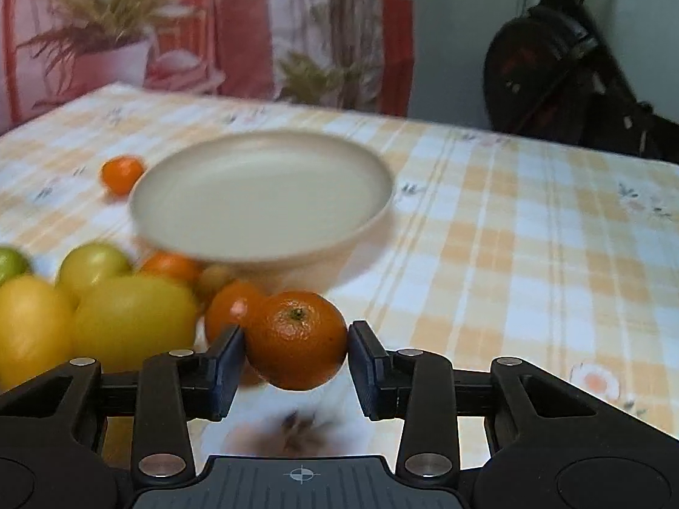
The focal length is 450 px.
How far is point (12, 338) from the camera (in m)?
0.176
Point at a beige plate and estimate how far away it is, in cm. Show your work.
Location: (257, 198)
Opposite edges: (129, 206), (393, 191)
Span in the image = sqrt((393 - 129)**2 + (206 - 191)**2) = 264 px
Actual span ~ 19.1 cm
Depth = focal length * actual span / span in the image = 450 * 19.1 / 264 = 32.6 cm
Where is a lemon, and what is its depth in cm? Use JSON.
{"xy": [29, 318], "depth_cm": 18.2}
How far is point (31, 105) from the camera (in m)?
0.699
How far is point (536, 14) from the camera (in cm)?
108.0
